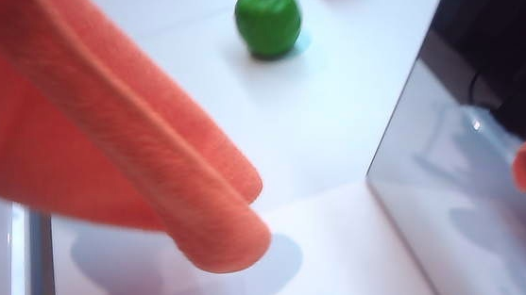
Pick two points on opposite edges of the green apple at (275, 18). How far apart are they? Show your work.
Actual span: about 7.3 cm
Endpoints: (239, 32), (299, 10)
Apparent span = sqrt((299 - 239)^2 + (32 - 10)^2) = 64 px
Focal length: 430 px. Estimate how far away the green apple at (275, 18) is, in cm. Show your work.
Depth = focal length * actual span / apparent span = 430 * 7.3 / 64 = 49.0 cm
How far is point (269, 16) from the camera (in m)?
0.478
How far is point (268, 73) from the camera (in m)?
0.504
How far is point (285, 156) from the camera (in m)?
0.418
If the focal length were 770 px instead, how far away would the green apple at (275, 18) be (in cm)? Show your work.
Depth = focal length * actual span / apparent span = 770 * 7.3 / 64 = 87.8 cm
